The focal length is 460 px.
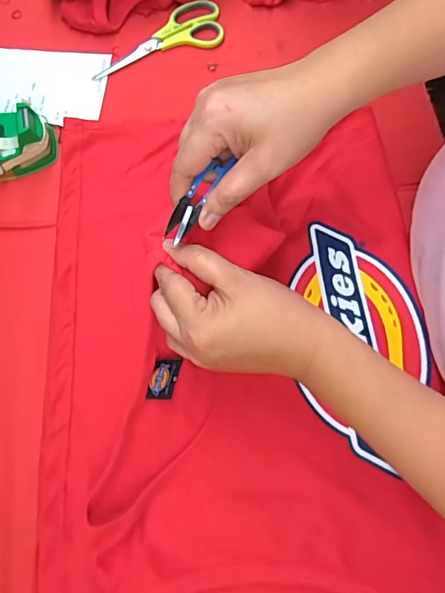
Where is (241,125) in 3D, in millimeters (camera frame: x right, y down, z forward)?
(12, -116, 291)

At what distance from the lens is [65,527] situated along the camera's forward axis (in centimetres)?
45.5

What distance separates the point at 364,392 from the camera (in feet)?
1.09

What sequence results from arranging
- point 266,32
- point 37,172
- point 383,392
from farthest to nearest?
1. point 266,32
2. point 37,172
3. point 383,392

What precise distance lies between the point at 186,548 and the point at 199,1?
599 millimetres

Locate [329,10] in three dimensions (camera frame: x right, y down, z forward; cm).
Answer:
(14.3, -38.3, 56.3)

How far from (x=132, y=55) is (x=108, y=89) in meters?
0.06

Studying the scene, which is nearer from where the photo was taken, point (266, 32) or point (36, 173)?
point (36, 173)

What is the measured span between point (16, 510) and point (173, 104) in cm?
45.6

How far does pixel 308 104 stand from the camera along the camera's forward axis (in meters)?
0.29

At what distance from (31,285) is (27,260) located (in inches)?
1.13

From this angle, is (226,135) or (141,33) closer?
(226,135)

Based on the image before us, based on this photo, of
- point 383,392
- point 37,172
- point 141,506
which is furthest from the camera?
point 37,172

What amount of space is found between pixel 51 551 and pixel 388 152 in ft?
1.74

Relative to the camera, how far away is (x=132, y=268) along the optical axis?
19.81 inches

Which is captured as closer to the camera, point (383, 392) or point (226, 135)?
point (226, 135)

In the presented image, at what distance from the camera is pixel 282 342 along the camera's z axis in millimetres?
335

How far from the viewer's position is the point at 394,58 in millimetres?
305

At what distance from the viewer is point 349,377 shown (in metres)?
0.33

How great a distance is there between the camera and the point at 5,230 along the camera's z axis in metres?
0.48

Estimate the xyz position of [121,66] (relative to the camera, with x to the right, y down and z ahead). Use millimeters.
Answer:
(-128, -292, 518)

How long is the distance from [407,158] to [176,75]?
0.957 ft

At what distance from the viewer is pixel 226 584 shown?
1.508 ft
